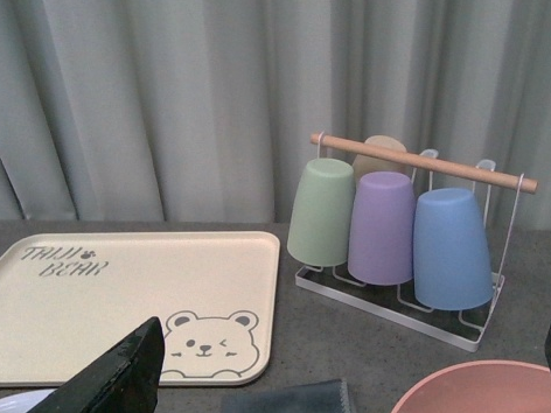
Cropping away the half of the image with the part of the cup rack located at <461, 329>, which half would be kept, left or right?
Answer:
Left
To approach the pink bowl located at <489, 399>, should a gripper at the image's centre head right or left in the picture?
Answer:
Right
